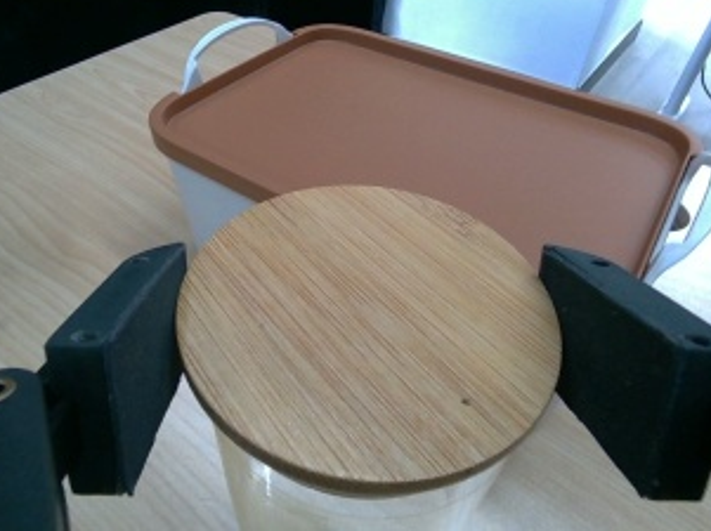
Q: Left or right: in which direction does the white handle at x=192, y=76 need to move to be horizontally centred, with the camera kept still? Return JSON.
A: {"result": "right"}
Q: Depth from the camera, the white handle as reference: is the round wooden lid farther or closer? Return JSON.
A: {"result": "closer"}
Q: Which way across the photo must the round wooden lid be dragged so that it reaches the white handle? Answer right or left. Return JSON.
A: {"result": "left"}
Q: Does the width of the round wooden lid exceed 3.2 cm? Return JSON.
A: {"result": true}
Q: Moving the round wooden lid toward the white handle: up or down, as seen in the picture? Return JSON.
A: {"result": "up"}
